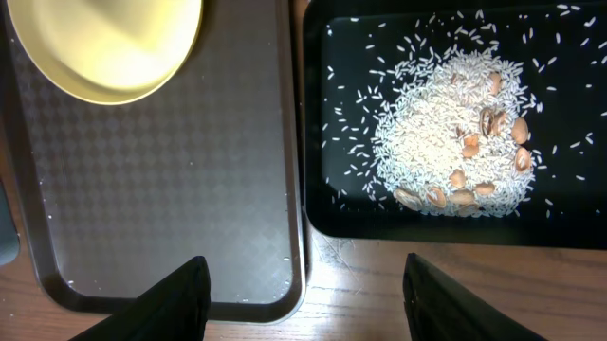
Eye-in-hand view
**Question:** how far is the black tray at column 570, row 117 in front of gripper along the direction its pointing
Round it.
**Answer:** Approx. 0.16 m

**Question:** Looking down from my wrist, is the black tray at column 570, row 117 off to my left?
**Answer:** No

